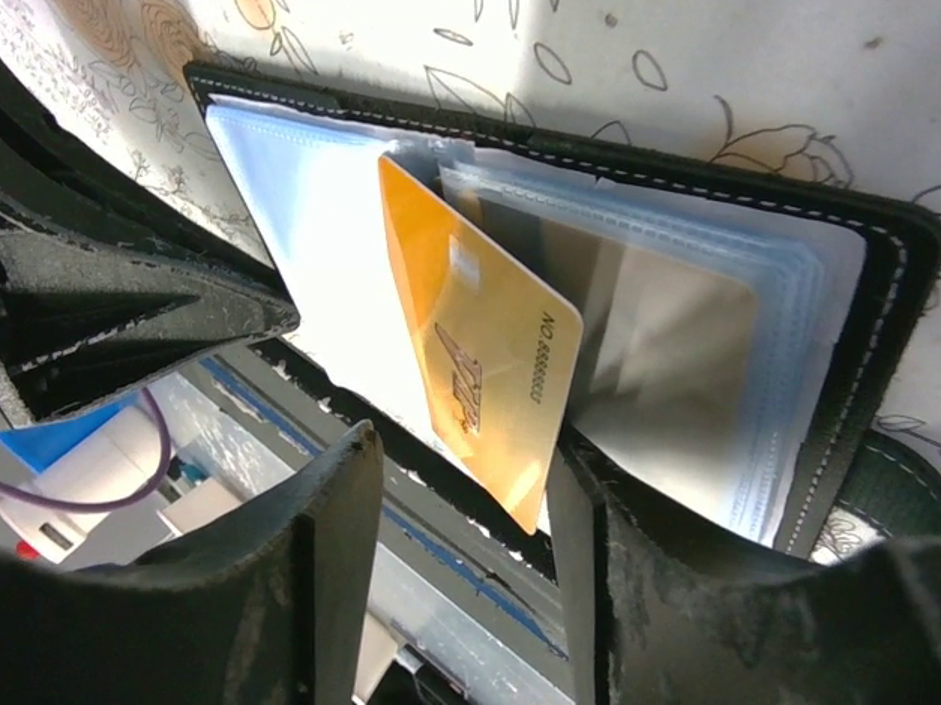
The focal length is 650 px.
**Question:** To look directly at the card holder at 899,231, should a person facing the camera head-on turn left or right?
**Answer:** left

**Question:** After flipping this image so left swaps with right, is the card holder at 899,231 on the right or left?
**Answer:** left

